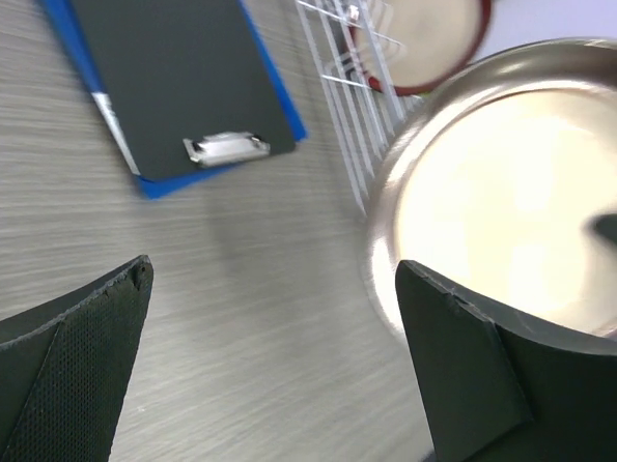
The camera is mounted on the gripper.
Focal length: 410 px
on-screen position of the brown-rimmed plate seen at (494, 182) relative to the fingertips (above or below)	Above.
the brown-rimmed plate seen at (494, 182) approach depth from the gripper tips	0.100 m.
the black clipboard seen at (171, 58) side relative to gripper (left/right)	Left.
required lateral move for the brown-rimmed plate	Right.
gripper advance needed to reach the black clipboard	0.281 m.
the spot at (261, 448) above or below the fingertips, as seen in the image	Below.
